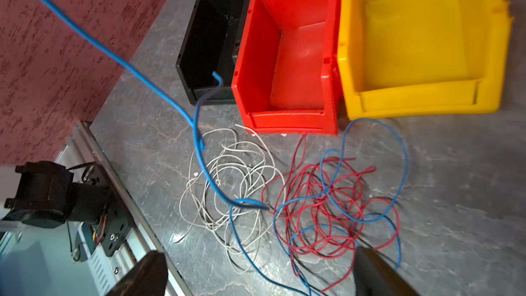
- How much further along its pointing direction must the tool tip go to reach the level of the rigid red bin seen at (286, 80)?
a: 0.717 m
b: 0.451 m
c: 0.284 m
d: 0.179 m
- c
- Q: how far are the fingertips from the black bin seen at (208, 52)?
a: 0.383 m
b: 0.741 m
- a
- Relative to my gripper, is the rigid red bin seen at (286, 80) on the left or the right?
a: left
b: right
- b
